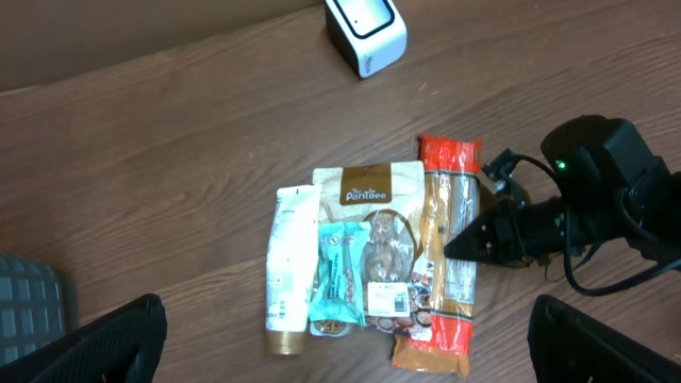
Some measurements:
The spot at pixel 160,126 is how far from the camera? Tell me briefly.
21.1 inches from the camera.

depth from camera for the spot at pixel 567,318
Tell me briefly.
3.0 inches, roughly.

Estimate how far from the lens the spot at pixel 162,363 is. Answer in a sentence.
The depth is 17.4 inches.

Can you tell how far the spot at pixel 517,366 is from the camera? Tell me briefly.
Roughly 17.2 inches.

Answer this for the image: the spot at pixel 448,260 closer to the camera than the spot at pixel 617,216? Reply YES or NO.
NO

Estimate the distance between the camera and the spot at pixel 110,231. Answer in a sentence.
The spot at pixel 110,231 sits about 19.3 inches away.

